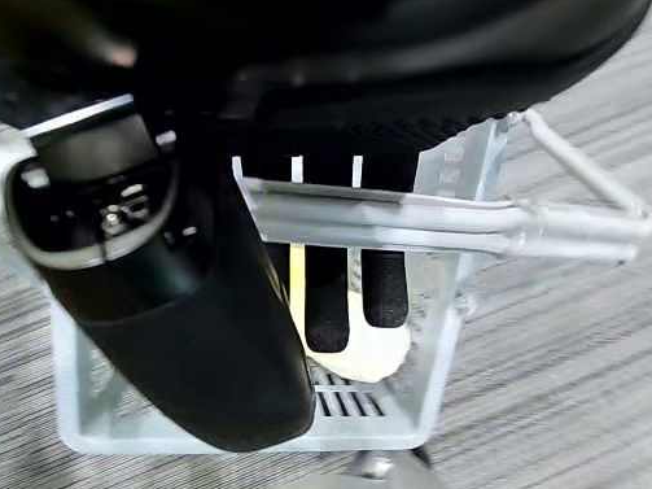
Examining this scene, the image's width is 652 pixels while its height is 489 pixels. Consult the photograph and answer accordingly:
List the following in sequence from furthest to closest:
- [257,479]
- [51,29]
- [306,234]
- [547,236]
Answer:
[257,479], [547,236], [306,234], [51,29]

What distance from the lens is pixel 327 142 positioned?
0.071 meters

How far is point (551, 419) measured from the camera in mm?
588

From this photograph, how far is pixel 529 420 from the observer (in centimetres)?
58.7

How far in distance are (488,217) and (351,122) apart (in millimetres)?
83

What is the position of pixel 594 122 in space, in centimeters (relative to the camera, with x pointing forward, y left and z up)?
(75.1, -47.2, 21.2)

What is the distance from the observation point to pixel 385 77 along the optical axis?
0.051 meters

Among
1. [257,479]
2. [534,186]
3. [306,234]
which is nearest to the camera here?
[306,234]

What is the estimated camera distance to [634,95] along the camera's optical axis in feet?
2.518

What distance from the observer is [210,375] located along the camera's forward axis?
6.2cm

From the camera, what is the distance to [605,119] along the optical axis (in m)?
0.752

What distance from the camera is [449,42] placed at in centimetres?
4.8

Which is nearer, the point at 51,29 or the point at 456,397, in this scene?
the point at 51,29

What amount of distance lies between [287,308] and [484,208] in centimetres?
8.5

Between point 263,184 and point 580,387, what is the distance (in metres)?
0.680

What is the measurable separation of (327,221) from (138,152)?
67 mm

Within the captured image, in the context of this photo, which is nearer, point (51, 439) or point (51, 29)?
point (51, 29)

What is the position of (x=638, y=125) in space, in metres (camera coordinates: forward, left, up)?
(0.748, -0.546, 0.206)

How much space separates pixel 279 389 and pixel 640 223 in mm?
149

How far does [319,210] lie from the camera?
112 millimetres

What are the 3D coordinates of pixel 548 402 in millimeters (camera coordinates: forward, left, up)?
(596, -334, -238)

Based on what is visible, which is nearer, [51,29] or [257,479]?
[51,29]

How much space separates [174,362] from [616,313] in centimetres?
75.9
